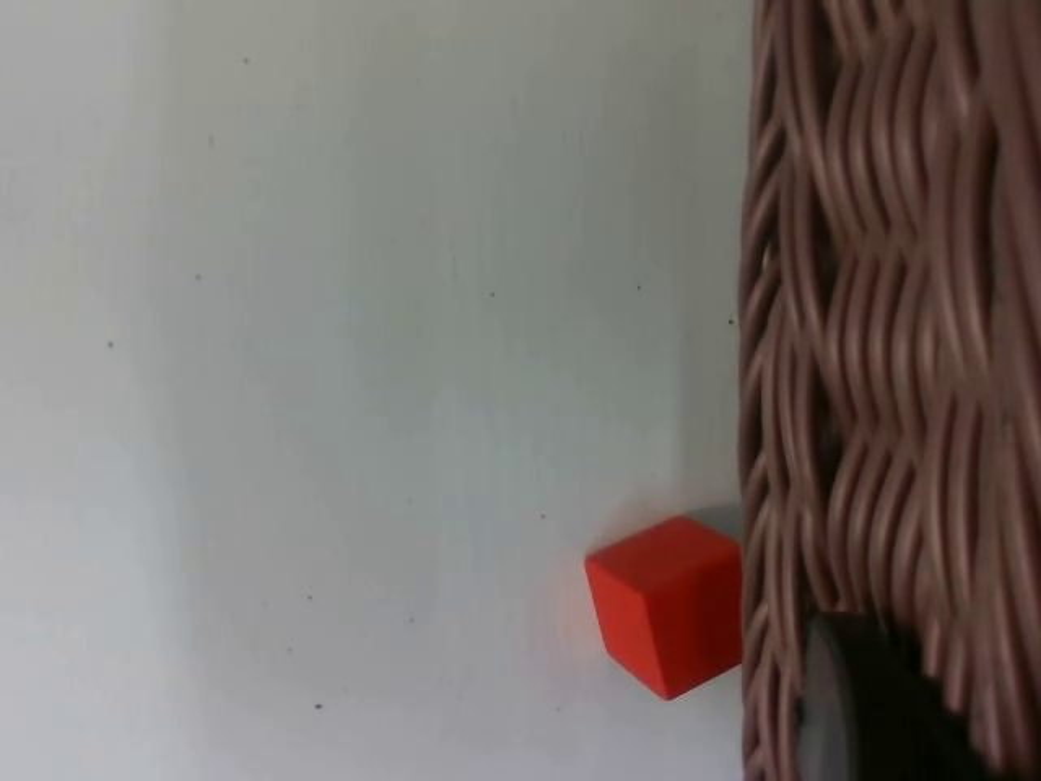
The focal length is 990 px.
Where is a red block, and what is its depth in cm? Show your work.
Position in the image: (667, 604)
Endpoints: (658, 523), (698, 686)
Size in the image = sqrt((698 - 658)^2 + (686 - 523)^2) = 168 px
Physical size: about 4.1 cm
Distance from the camera = focal length * physical size / size in the image = 990 * 4.1 / 168 = 24.2 cm
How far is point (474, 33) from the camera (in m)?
0.218
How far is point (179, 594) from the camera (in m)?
0.212
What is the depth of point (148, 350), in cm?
20.2
